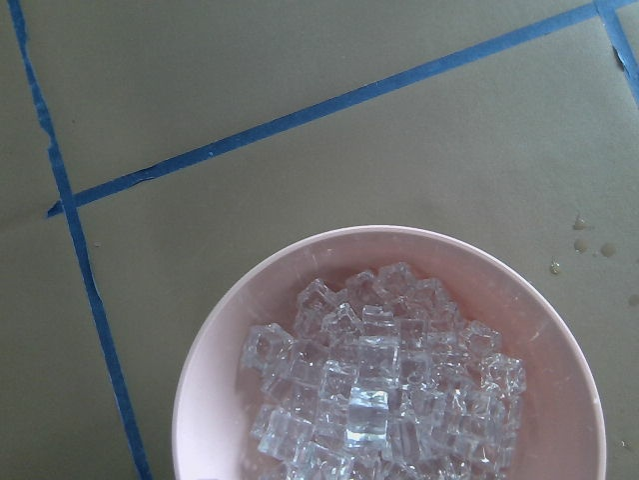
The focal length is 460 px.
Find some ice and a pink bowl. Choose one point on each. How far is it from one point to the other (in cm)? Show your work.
Ice: at (366, 420), depth ≈ 25.9 cm
Pink bowl: at (218, 399), depth ≈ 26.1 cm
Gap across the image ≈ 8.5 cm
Depth gap = 26.1 - 25.9 = 0.2 cm
Total distance = sqrt(gap across the image^2 + depth gap^2) = sqrt(8.5^2 + 0.2^2) = 8.5 cm
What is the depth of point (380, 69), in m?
0.33
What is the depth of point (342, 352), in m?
0.28
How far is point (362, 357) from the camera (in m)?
0.27
